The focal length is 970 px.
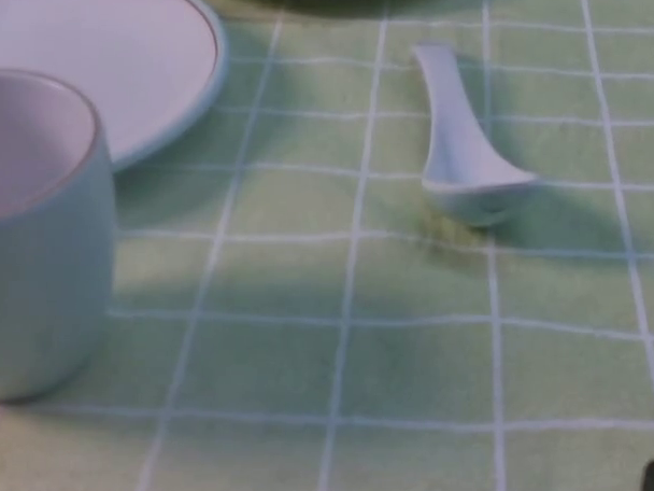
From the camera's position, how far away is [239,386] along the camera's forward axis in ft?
0.98

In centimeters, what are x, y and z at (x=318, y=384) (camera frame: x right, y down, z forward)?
(-0.2, 4.2, 29.7)

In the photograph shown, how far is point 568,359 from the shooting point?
0.981 feet

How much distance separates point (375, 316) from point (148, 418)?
0.254 feet

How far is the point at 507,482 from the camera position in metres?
0.27

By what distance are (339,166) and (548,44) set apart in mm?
131

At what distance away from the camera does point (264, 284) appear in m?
0.33

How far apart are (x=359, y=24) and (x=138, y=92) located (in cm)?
11.4

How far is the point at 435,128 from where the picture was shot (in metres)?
0.39

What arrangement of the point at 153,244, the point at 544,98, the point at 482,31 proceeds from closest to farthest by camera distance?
the point at 153,244 < the point at 544,98 < the point at 482,31

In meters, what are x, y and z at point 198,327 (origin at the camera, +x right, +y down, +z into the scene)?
(-0.041, 0.026, 0.318)

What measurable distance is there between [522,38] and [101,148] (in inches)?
9.64

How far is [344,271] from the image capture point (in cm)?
33.4

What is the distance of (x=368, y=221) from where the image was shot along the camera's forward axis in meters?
0.35

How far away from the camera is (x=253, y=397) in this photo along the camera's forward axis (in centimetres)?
29.5

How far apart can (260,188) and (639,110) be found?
163 millimetres

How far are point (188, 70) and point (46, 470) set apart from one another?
0.19 m

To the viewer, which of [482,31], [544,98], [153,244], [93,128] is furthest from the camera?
[482,31]

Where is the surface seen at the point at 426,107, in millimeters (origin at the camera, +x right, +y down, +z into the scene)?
(42, -58, 408)

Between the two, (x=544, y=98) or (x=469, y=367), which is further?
(x=544, y=98)

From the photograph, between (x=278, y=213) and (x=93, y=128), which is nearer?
(x=93, y=128)

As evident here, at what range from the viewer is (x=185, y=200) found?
0.37 meters
